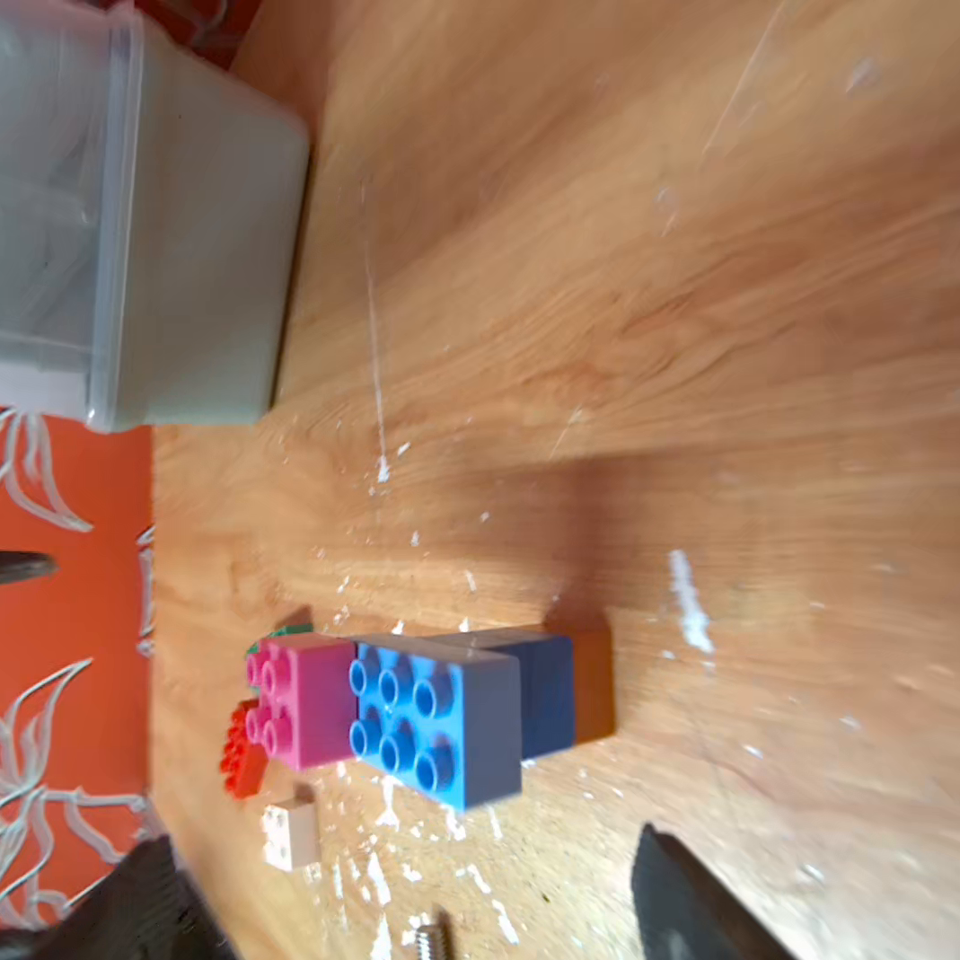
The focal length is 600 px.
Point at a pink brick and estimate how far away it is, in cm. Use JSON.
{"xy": [299, 667], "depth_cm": 16.7}
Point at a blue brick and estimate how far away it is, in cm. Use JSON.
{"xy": [436, 727], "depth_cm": 14.6}
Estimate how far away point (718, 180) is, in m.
0.17
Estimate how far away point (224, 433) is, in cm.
54.0
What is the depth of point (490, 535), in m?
0.25
